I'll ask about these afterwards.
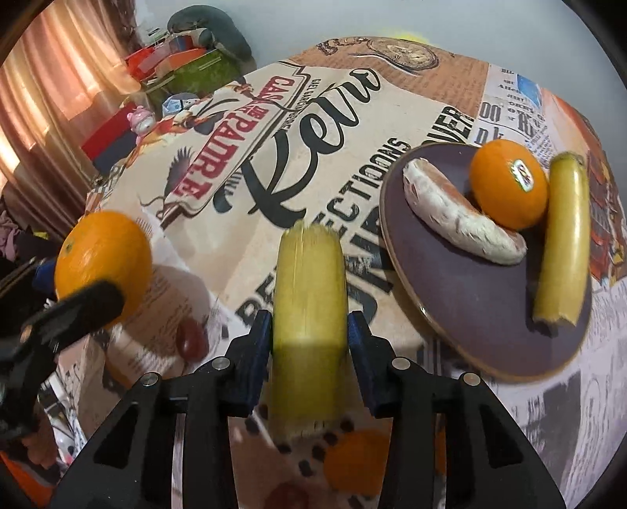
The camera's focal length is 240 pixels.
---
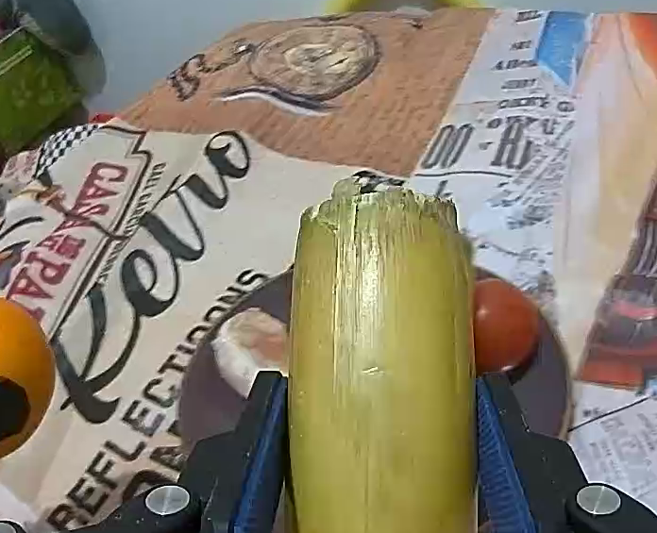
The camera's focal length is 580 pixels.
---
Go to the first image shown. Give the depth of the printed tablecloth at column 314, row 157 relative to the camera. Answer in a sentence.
The picture puts the printed tablecloth at column 314, row 157 at a depth of 20 cm.
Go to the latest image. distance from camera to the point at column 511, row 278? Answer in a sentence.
Relative to the camera, the point at column 511, row 278 sits at a depth of 33 cm.
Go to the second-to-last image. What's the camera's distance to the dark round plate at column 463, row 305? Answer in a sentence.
Seen from the camera, the dark round plate at column 463, row 305 lies at a depth of 11 cm.
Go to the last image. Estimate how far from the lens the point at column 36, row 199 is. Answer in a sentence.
The camera is separated from the point at column 36, row 199 by 47 cm.
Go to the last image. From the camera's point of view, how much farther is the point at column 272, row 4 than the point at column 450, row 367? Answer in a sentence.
Relative to the camera, the point at column 272, row 4 is deeper than the point at column 450, row 367 by 122 cm.
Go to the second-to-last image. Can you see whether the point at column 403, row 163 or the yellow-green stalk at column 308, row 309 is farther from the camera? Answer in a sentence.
Of the point at column 403, row 163 and the yellow-green stalk at column 308, row 309, the one sitting further away is the point at column 403, row 163.
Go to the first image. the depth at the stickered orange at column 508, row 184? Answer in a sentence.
Looking through the camera, the stickered orange at column 508, row 184 is about 10 cm away.
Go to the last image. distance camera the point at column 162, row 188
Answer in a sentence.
The depth at the point at column 162, row 188 is 48 cm.
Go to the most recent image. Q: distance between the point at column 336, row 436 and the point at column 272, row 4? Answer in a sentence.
Measured point to point, the point at column 336, row 436 and the point at column 272, row 4 are 141 cm apart.
